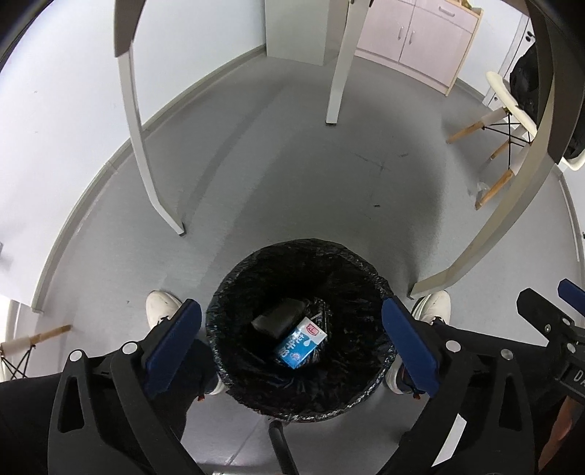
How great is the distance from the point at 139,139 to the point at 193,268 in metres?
0.36

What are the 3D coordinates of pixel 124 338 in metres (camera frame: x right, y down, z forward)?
(-0.481, 0.284, 0.472)

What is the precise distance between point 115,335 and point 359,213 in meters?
0.82

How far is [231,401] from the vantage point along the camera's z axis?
17.03 inches

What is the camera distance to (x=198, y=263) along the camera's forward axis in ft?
1.85

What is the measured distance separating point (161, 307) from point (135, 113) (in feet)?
1.36

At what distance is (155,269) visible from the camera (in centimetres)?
55.5

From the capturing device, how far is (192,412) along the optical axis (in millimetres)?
412

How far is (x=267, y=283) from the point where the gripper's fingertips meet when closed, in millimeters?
268

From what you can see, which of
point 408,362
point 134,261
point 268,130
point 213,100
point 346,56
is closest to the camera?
point 408,362

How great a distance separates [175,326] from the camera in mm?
83

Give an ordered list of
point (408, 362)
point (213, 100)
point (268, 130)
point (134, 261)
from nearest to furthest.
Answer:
point (408, 362)
point (134, 261)
point (268, 130)
point (213, 100)

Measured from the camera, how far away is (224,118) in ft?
2.60

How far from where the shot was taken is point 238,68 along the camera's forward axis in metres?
0.99

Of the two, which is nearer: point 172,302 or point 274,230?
point 172,302

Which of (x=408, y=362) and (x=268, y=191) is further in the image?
(x=268, y=191)

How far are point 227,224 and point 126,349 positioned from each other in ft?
1.86

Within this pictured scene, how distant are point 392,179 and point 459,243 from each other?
12.61 inches

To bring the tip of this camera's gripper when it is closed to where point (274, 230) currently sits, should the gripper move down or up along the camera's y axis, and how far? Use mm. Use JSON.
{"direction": "up", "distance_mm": 61}

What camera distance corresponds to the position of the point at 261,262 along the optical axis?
31.6cm

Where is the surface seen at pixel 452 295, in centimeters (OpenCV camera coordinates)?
(48.7, 16.7, 53.3)

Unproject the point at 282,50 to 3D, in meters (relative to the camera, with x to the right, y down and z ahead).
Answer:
(-0.045, -1.141, 0.996)

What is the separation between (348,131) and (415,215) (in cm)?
40.2

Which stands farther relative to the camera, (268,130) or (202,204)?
(268,130)

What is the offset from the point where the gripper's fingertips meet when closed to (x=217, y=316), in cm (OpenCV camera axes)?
(-9.6, 6.6, 14.4)

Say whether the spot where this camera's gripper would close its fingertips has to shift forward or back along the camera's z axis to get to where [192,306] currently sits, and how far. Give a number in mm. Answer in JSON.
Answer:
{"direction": "back", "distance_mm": 28}

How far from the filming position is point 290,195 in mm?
647
